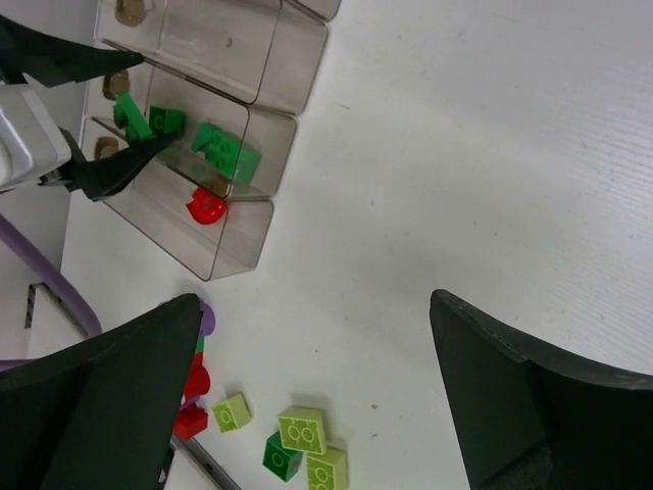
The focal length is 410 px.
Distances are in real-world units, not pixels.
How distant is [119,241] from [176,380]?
471 millimetres

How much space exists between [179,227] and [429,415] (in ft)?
1.075

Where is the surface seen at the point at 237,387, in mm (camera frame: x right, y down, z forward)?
(-99, 152, 438)

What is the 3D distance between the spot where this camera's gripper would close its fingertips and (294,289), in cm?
23.1

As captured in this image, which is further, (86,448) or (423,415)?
(423,415)

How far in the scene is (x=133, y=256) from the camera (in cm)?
51.8

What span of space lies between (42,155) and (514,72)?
277mm

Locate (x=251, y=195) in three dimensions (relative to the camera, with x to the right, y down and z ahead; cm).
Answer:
(-6.6, -4.5, 34.7)

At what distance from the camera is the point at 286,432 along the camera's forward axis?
1.245 ft

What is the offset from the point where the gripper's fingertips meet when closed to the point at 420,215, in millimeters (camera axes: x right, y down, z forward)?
(75, -43, 154)

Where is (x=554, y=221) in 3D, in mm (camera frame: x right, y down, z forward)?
(144, -17, 255)

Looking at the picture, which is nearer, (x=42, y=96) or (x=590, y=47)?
(x=590, y=47)

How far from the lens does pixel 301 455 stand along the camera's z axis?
0.392m

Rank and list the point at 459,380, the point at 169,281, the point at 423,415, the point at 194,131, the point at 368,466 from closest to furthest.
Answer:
1. the point at 459,380
2. the point at 423,415
3. the point at 368,466
4. the point at 194,131
5. the point at 169,281

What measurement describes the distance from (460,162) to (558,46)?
88 mm

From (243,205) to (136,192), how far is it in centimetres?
22.8

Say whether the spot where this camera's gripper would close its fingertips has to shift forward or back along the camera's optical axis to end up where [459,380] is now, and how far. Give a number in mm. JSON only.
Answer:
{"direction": "back", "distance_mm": 34}

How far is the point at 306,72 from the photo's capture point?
1.068 feet

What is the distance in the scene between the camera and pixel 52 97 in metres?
0.593

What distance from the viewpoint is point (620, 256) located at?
239 millimetres

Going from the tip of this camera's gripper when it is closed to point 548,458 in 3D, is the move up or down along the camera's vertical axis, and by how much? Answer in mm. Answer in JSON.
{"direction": "down", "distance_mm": 18}

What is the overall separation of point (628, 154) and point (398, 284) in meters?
0.170

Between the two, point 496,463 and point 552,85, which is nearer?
point 496,463

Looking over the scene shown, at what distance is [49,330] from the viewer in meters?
0.675

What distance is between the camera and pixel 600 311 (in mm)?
248

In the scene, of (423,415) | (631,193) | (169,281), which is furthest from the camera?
(169,281)

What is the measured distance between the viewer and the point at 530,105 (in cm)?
25.5
